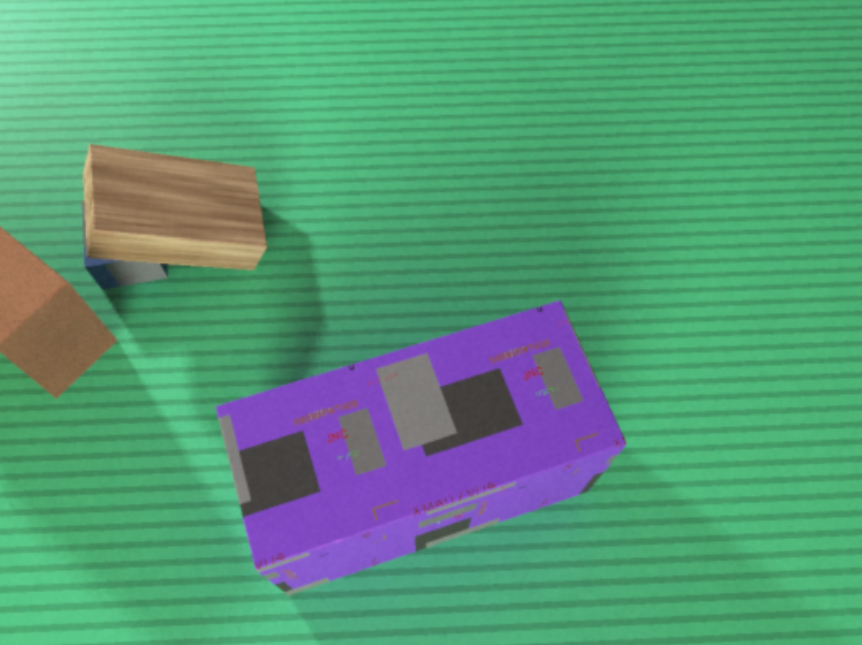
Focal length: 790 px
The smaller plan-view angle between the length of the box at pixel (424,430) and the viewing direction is 69°.
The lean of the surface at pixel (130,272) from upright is 0°.
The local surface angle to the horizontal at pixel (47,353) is 90°.
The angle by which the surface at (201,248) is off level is 89°.
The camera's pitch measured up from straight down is 26°.
